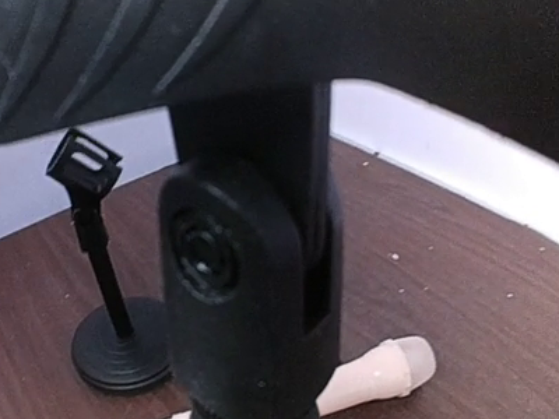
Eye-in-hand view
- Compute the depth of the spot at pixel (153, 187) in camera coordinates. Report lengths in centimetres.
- ~65.3 cm.
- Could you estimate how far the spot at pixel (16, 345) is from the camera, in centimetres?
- ~41.0 cm.
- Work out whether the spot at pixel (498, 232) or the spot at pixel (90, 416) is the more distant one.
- The spot at pixel (498, 232).
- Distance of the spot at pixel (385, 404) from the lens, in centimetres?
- ~36.8 cm.
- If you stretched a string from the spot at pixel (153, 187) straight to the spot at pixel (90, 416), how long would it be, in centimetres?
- ~36.6 cm.
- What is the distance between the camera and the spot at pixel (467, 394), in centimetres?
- ~37.1 cm.
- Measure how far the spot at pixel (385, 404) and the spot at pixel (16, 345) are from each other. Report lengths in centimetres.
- ~35.4 cm.
